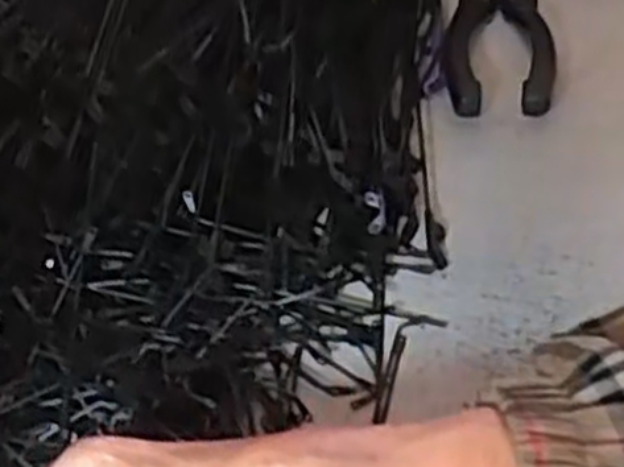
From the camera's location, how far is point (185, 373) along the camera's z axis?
356 millimetres

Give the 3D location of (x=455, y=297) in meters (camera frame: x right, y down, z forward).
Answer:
(0.054, 0.024, 0.391)

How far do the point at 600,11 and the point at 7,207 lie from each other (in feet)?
1.04

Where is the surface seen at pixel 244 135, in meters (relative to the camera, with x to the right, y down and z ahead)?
(-0.027, -0.040, 0.414)

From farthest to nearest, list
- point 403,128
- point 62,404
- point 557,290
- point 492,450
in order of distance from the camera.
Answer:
point 403,128 → point 557,290 → point 62,404 → point 492,450

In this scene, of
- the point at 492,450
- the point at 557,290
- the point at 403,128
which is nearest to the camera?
the point at 492,450

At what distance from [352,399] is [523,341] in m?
0.07

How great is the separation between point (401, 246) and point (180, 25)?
136 millimetres

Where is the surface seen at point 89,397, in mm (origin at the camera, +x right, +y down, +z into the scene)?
(-75, 55, 350)

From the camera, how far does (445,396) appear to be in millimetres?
364

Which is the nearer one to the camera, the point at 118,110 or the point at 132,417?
the point at 132,417

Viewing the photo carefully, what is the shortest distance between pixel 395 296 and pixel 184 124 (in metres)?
0.11

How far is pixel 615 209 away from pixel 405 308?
9.8 cm

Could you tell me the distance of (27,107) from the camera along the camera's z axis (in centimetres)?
39.0

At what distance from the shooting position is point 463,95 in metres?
0.45

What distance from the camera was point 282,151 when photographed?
1.336 ft

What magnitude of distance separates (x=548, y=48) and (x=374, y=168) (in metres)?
0.13

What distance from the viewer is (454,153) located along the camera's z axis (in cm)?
45.0

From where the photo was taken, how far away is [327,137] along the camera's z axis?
42.3cm

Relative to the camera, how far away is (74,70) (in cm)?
39.7

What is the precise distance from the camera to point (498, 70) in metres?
0.48

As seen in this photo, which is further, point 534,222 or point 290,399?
point 534,222

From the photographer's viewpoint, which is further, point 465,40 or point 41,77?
point 465,40
